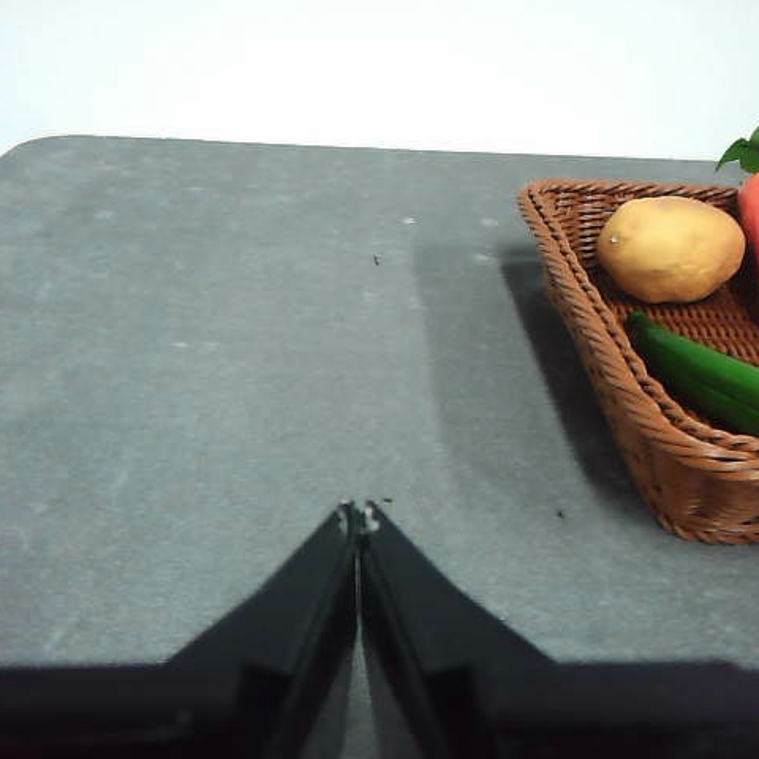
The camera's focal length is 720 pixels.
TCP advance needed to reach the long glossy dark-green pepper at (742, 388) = 18 cm
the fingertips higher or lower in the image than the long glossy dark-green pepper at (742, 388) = Lower
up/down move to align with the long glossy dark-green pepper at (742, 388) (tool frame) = 4 cm down
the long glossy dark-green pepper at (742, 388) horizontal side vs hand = Right
